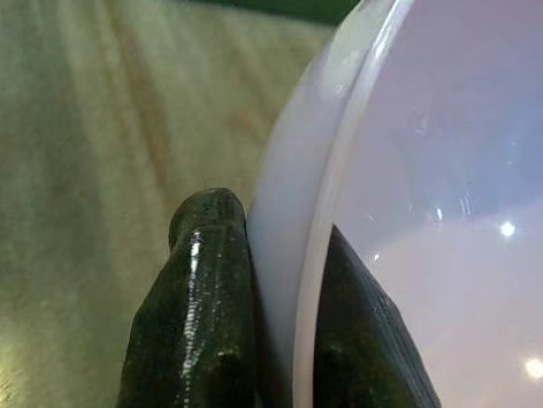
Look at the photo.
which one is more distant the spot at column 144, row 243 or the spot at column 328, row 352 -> the spot at column 144, row 243
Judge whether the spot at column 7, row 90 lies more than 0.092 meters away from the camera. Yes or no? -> yes
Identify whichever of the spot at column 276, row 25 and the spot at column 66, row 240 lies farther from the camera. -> the spot at column 276, row 25
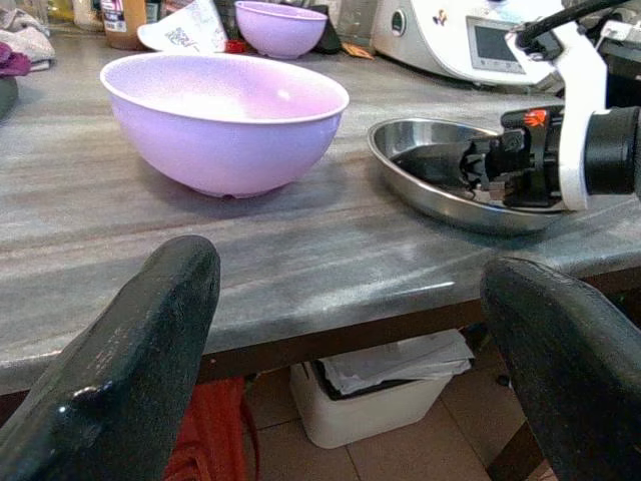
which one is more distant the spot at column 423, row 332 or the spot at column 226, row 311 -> the spot at column 423, row 332
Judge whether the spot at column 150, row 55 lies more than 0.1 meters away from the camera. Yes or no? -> yes
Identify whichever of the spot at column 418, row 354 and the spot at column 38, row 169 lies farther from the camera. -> the spot at column 418, row 354
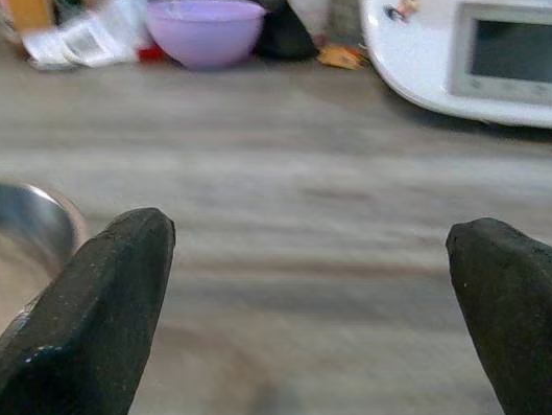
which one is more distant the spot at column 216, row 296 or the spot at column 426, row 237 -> the spot at column 426, row 237
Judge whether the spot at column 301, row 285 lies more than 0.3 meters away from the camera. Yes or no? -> no
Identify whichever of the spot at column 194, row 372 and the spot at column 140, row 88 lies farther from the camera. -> the spot at column 140, row 88
